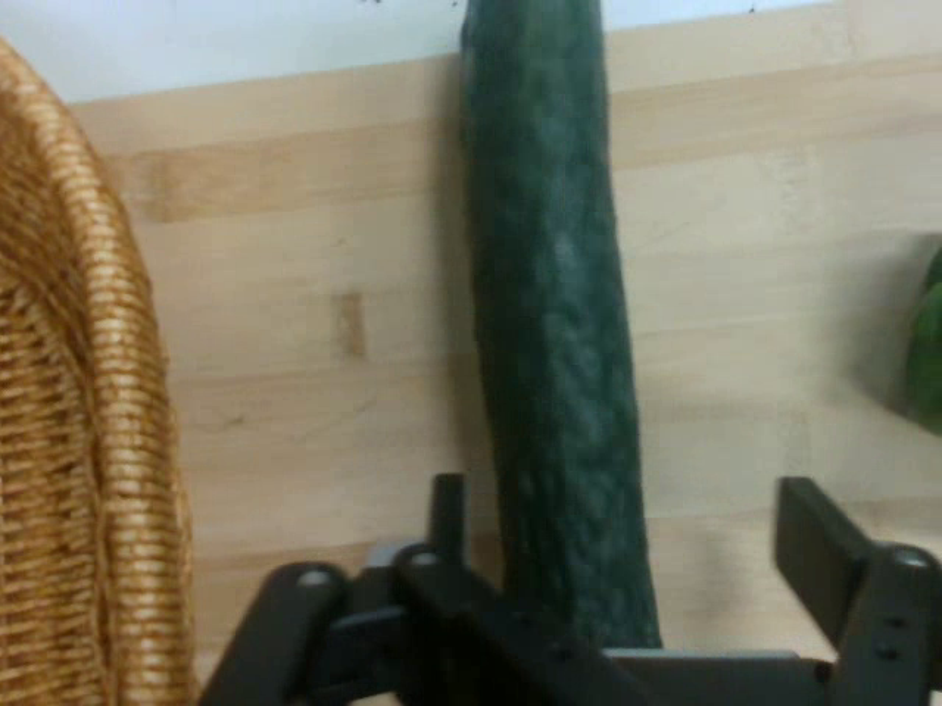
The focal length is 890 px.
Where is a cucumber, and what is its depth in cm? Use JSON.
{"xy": [551, 319], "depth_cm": 20.7}
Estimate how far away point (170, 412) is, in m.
0.183
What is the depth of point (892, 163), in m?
0.246
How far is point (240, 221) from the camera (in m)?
0.261
